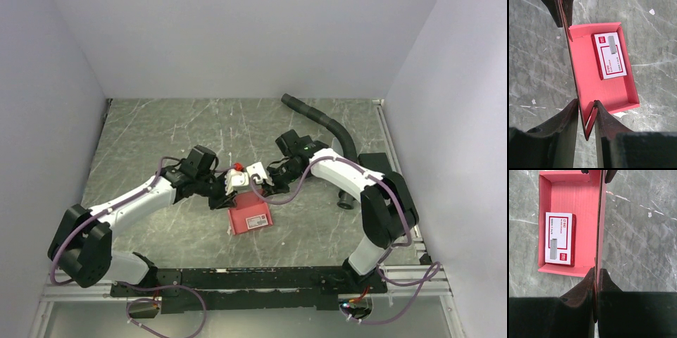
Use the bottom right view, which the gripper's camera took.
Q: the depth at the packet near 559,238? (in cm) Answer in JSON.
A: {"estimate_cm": 21}
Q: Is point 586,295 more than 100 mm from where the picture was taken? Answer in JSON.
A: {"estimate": false}
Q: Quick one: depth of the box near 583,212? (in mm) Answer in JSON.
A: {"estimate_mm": 213}
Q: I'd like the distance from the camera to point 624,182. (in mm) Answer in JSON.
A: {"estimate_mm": 227}
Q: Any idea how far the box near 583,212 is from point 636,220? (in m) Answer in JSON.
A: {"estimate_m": 0.08}
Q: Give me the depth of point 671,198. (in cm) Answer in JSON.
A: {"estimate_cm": 23}
